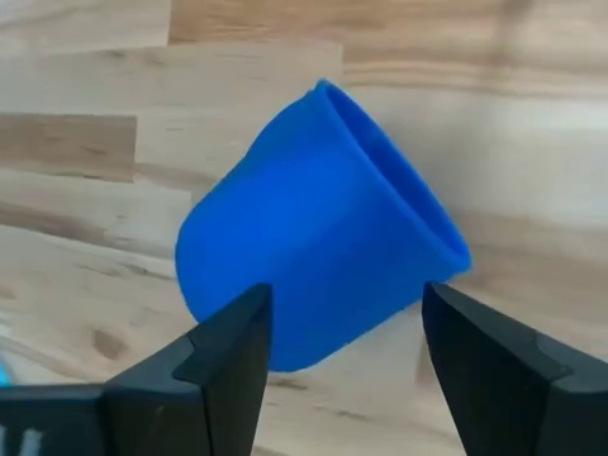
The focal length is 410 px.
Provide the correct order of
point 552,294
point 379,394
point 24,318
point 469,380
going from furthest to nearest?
point 24,318
point 379,394
point 552,294
point 469,380

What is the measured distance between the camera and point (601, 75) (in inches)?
6.55

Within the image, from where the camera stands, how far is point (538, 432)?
6.0 centimetres

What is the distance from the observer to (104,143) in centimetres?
28.2

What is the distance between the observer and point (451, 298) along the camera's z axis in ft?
0.304

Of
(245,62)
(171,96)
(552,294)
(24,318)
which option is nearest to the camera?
(552,294)

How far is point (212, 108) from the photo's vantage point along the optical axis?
0.795 feet

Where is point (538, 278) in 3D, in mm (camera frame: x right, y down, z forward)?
(102, 22, 175)

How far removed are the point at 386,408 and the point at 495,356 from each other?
0.144 m

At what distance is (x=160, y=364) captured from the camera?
64 millimetres

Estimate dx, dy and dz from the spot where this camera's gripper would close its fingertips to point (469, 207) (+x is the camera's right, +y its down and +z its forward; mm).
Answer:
(61, -29, 76)

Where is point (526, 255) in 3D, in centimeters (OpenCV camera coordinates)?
(9.7, 1.2, 17.7)

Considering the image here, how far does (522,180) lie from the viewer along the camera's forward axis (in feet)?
0.582

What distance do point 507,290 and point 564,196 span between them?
47 millimetres

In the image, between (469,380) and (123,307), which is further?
(123,307)

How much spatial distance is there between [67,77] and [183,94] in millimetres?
110

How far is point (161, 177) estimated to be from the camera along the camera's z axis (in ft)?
0.855

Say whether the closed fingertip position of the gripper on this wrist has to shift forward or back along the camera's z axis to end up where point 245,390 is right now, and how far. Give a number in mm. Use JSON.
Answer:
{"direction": "back", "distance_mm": 32}

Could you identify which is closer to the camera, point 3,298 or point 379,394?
point 379,394

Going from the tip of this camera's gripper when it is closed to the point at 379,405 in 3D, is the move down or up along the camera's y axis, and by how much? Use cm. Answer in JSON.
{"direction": "down", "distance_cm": 6.8}

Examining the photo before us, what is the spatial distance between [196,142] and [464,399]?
21.0cm

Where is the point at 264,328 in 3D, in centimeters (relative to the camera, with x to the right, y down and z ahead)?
(-0.9, 2.2, 8.9)

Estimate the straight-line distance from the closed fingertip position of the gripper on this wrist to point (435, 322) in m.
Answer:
0.021

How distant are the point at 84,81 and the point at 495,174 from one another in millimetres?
275

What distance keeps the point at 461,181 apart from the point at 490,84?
45 millimetres

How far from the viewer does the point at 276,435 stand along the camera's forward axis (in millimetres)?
219

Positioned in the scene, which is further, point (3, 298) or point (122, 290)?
point (3, 298)
